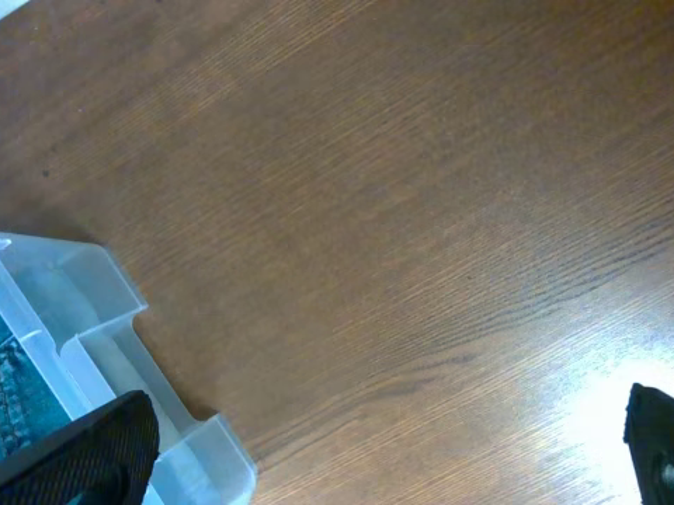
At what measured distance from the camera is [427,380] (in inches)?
13.79

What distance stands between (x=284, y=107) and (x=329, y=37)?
0.210 feet

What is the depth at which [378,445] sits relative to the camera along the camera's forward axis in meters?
0.358

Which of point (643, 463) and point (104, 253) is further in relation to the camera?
point (104, 253)

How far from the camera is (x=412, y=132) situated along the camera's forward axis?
1.132 ft

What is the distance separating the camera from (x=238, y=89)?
36.3 centimetres

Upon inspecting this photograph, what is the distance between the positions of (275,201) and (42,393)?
0.648ft

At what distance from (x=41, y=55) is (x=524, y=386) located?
466 mm

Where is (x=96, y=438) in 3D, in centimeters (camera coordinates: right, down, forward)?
(-4.0, 3.1, 8.0)

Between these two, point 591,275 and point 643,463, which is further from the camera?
point 591,275

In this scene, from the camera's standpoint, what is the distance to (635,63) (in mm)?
320

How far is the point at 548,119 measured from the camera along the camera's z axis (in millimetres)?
330

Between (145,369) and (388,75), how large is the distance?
0.296 metres

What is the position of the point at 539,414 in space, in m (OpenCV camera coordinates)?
(0.157, 0.125, 0.339)

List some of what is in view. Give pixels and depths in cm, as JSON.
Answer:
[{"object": "container", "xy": [84, 274], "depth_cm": 35.9}]

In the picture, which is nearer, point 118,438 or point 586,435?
point 118,438

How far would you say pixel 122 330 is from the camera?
36.8 centimetres

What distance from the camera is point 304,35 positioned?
0.354 metres
